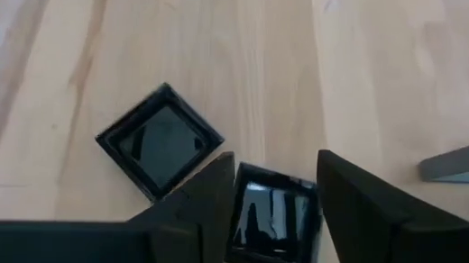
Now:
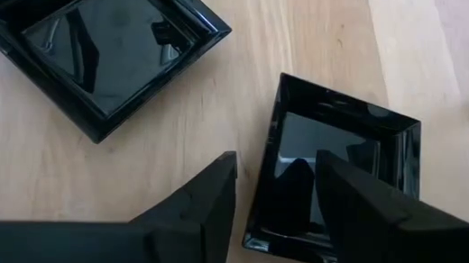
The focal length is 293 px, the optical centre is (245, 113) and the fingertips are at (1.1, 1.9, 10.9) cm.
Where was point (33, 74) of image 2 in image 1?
[125, 168]
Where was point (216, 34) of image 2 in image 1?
[216, 142]
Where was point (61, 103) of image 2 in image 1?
[137, 182]
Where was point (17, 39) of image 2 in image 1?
[117, 149]
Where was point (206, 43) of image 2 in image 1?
[211, 147]
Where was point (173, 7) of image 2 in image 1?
[193, 122]
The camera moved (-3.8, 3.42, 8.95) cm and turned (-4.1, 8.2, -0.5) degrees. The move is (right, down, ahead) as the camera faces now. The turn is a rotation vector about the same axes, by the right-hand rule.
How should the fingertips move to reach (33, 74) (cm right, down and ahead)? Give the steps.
In image 1: (125, 168)
Lens distortion: small
With the camera's turn undone = (125, 168) rotated by (4.1, -8.2, 0.5) degrees = (74, 148)
Parallax in y = 148 - 74 = 74 px
Pixels from centre = 148 - 113 = 35 px
Depth = (focal length * move down - pixels from centre * move ahead) / parallax = (293 * 3.42 - 35 * 8.95) / 74 = (1002.06 - 313.25) / 74 = 688.81 / 74 = 9.3 cm
Right of the camera = (x - centre x) * depth / focal length = (33 - 245) * 9.3 / 293 = -6.7 cm
Down from the camera = (y - centre y) * depth / focal length = (74 - 113) * 9.3 / 293 = -1.2 cm
From the fingertips = (right, down, depth) - fingertips = (-6.7, -1.2, 9.3) - (1.1, 1.9, 10.9) = (-7.8, -3.1, -1.6) cm
Would the fingertips close on that exact spot? no
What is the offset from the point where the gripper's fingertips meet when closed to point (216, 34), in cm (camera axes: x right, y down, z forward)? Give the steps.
In image 1: (216, 142)
Lens distortion: small
With the camera's turn undone = (216, 142) rotated by (4.1, -8.2, 0.5) degrees = (173, 121)
Parallax in y = 121 - 34 = 87 px
Pixels from centre = 121 - 113 = 8 px
Depth = (focal length * move down - pixels from centre * move ahead) / parallax = (293 * 3.42 - 8 * 8.95) / 87 = (1002.06 - 71.6) / 87 = 930.46 / 87 = 10.7 cm
Right of the camera = (x - centre x) * depth / focal length = (216 - 245) * 10.7 / 293 = -1.1 cm
Down from the camera = (y - centre y) * depth / focal length = (34 - 113) * 10.7 / 293 = -2.9 cm
From the fingertips = (right, down, depth) - fingertips = (-1.1, -2.9, 10.7) - (1.1, 1.9, 10.9) = (-2.2, -4.8, -0.2) cm
Would the fingertips close on that exact spot? no
